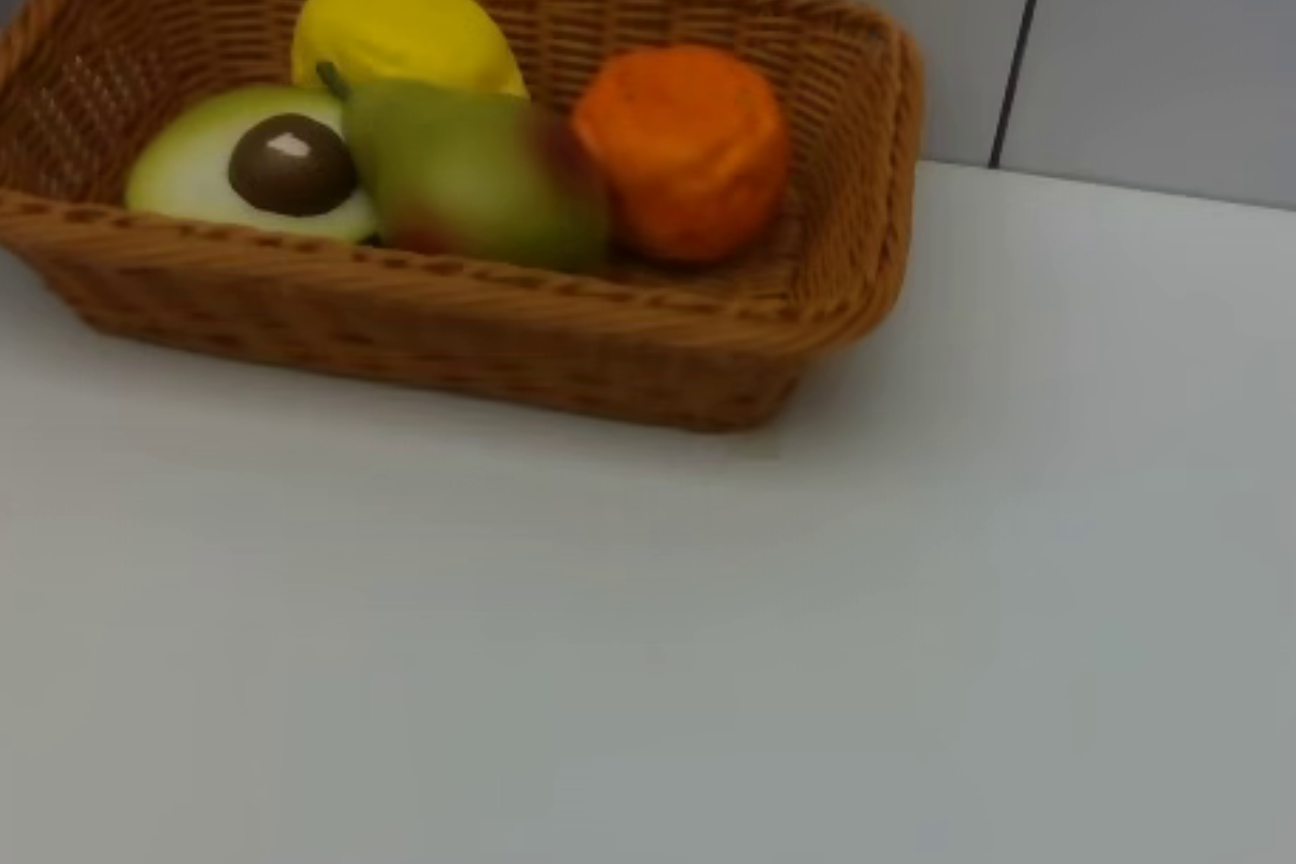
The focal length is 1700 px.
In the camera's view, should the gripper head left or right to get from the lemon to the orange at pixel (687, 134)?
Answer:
right
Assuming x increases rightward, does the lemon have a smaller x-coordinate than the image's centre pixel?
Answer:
yes
